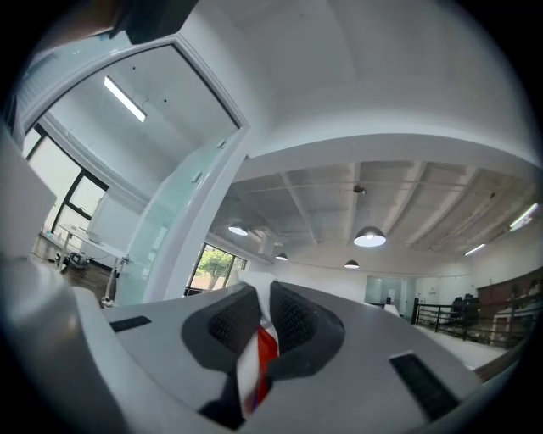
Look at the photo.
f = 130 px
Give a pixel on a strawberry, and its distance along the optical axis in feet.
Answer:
not found
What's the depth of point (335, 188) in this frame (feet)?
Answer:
around 9.5 ft
